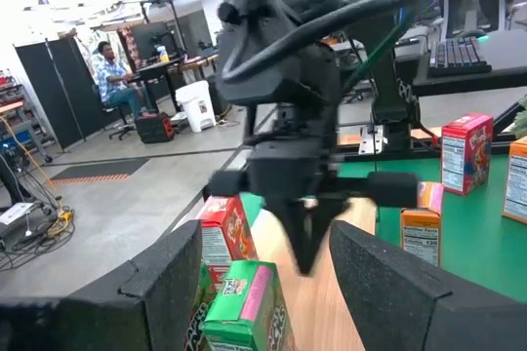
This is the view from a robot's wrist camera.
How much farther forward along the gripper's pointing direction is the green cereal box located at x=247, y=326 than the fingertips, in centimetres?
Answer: Looks like 8.1 centimetres.
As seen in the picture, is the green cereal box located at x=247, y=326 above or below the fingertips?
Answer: In the picture, the green cereal box located at x=247, y=326 is below the fingertips.
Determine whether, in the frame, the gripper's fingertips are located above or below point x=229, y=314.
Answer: In the frame, the gripper's fingertips are above point x=229, y=314.
